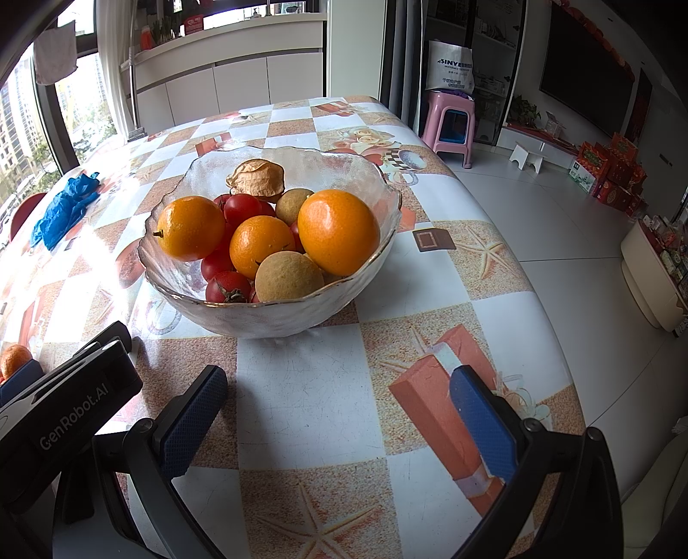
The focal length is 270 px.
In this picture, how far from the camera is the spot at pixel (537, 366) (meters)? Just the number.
0.107
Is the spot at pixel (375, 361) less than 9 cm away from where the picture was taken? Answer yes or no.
no
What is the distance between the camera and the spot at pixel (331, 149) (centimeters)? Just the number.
24.8
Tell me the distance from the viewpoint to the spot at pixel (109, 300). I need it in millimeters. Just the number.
134
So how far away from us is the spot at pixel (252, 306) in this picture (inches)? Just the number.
3.1
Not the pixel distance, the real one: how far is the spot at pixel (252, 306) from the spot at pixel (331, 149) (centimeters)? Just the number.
23.0
